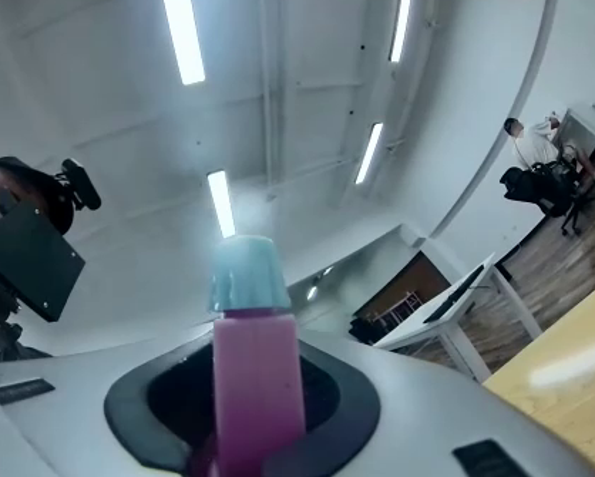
Looking through the camera, the spot at pixel <404, 74> is about 3.89m away.
As the crow flies, the spot at pixel <316, 40> to the spot at pixel <144, 315> is 6.16m.
Measured from the camera, the spot at pixel <204, 261> is 4.69m away.
Of the spot at pixel <144, 315> and the spot at pixel <91, 88>, nearest the camera position is the spot at pixel <91, 88>.
Along the camera's viewing axis, the spot at pixel <157, 44> is 1.71m out.
Comparing how far the spot at pixel <97, 46> and the spot at pixel <316, 40> are from the camera, the farther is the spot at pixel <316, 40>.
The distance from the spot at pixel <404, 74> to the spot at pixel <157, 44> is 4.84m.
